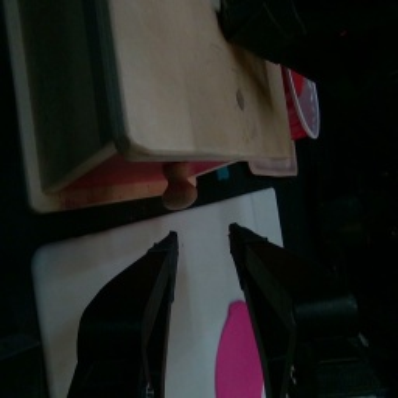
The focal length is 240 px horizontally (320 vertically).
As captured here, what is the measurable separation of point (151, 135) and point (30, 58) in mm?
104

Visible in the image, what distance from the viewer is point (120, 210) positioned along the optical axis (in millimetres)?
180

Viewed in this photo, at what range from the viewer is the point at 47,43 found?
117 mm

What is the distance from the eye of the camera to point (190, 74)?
0.095 m

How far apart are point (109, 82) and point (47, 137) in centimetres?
7.5

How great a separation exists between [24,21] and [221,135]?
0.397ft

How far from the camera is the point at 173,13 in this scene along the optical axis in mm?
91

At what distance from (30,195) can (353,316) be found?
151 millimetres

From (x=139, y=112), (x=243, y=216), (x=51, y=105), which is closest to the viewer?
(x=139, y=112)

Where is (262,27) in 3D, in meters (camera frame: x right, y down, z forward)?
(0.029, -0.060, 0.112)

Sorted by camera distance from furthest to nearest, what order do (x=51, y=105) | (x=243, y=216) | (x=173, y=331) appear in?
(x=243, y=216) > (x=173, y=331) > (x=51, y=105)

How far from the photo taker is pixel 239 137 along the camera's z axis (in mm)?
121

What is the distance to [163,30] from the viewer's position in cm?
8.6

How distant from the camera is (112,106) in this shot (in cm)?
7.3

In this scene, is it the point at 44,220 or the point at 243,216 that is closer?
the point at 44,220

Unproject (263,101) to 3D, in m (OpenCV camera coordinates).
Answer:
(0.040, -0.045, 0.150)

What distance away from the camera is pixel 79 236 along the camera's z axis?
15.4 centimetres

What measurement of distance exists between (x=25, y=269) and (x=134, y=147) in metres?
0.106

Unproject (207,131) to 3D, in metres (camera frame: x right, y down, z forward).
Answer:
(0.003, -0.021, 0.100)

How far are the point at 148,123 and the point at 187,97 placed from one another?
0.023 m

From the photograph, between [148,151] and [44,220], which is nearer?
[148,151]

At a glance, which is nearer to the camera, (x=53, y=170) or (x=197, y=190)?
(x=53, y=170)

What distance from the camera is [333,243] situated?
523mm
